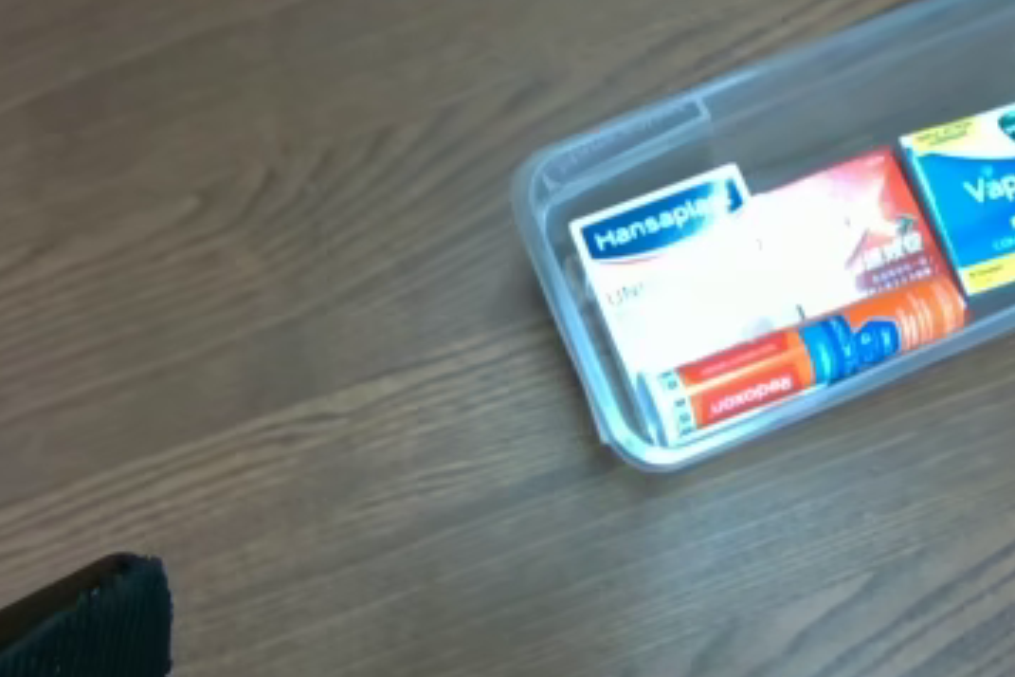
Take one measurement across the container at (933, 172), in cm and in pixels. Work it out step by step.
True size ~ 14.6 cm
Edges: (873, 17), (998, 337)
Size in pixels = sqrt((998 - 873)**2 + (337 - 17)**2) = 344 px
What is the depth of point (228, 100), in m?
0.478
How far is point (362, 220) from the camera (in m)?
0.459
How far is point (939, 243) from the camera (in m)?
0.420
